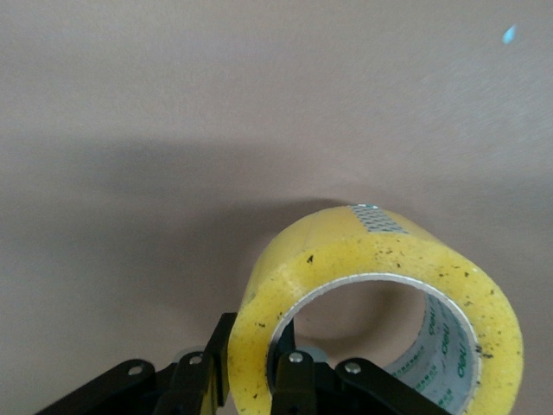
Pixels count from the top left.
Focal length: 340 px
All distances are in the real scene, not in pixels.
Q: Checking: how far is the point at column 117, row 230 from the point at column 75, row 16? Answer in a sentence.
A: distance from the point at column 117, row 230 to the point at column 75, row 16 is roughly 13.0cm
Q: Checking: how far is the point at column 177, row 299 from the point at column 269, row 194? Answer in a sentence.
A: distance from the point at column 177, row 299 to the point at column 269, row 194 is roughly 9.2cm
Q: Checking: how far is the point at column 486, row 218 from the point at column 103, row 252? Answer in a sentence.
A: distance from the point at column 486, row 218 to the point at column 103, row 252 is roughly 23.7cm
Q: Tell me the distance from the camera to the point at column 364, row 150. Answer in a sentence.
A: The estimated depth of the point at column 364, row 150 from the camera is 18.9cm.
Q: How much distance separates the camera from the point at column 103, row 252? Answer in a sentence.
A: From the viewpoint of this photo, the point at column 103, row 252 is 22.1cm away.
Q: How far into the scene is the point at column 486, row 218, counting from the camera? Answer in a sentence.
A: The distance from the camera to the point at column 486, row 218 is 18.7cm.
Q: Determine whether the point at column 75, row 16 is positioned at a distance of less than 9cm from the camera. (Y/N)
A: N
